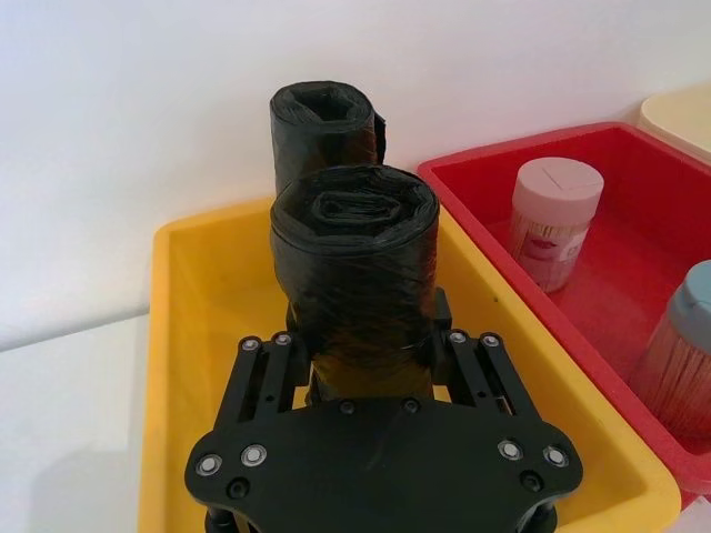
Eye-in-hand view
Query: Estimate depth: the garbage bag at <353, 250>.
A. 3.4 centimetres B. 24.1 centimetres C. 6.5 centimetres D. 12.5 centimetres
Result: D. 12.5 centimetres
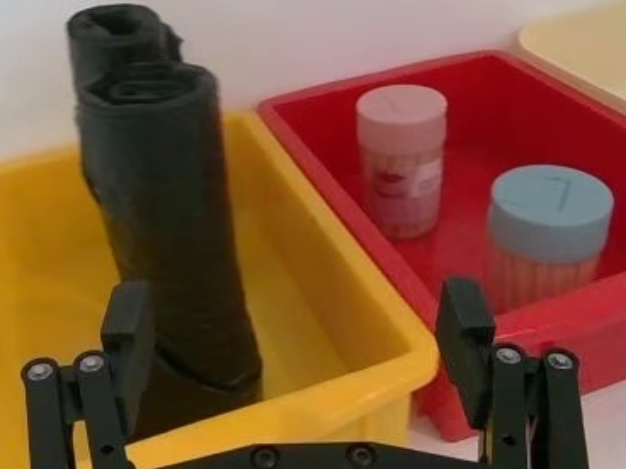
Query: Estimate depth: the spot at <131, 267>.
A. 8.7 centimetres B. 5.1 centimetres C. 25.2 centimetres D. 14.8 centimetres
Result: C. 25.2 centimetres
